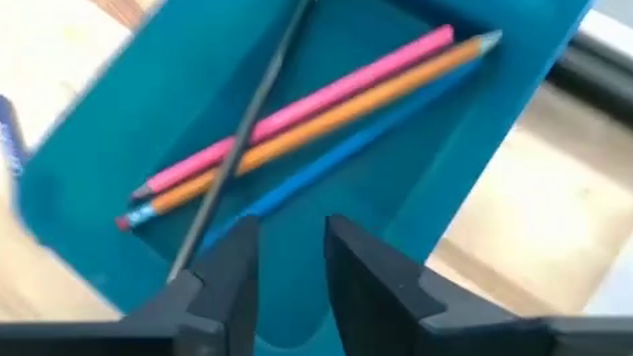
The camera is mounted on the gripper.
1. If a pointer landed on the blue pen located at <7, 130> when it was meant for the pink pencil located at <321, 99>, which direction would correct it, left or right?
right
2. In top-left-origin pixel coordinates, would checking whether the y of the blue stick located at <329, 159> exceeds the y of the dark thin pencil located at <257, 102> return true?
yes
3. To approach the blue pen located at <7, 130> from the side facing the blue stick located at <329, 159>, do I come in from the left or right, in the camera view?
right
